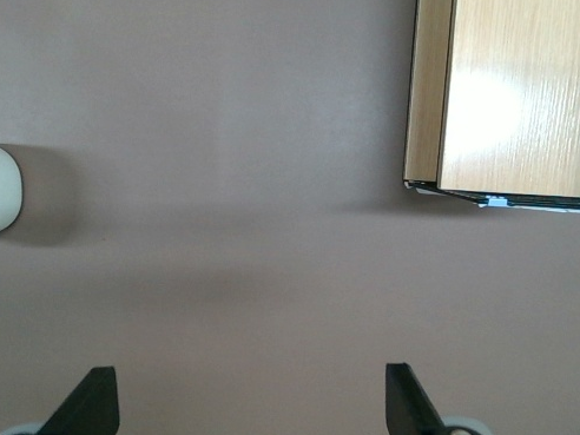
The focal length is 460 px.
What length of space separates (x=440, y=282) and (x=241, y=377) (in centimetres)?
31.7

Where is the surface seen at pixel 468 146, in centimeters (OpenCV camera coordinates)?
(18.0, -7.1, 45.6)

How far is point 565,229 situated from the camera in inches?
24.95

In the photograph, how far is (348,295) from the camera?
2.124 ft

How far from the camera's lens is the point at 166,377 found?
0.67 metres

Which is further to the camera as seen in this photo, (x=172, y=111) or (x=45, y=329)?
(x=45, y=329)

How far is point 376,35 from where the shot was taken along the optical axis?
59.5 cm

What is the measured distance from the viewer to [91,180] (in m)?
0.62

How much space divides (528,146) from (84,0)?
0.57 m

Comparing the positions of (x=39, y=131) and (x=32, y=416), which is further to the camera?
(x=32, y=416)

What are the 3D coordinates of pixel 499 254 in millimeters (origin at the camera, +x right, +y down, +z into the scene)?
(293, 51, 639)

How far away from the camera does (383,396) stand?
670mm

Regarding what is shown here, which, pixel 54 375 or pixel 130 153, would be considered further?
pixel 54 375

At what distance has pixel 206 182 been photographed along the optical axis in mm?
623

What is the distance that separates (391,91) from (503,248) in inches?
10.60

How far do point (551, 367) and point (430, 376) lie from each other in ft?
0.57

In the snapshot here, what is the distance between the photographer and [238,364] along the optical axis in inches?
26.09

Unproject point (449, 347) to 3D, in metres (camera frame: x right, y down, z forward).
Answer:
(0.229, 0.186, 0.659)

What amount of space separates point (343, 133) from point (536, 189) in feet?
0.82

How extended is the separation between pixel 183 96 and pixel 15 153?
0.811 ft

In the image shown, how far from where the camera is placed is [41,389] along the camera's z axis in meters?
0.67
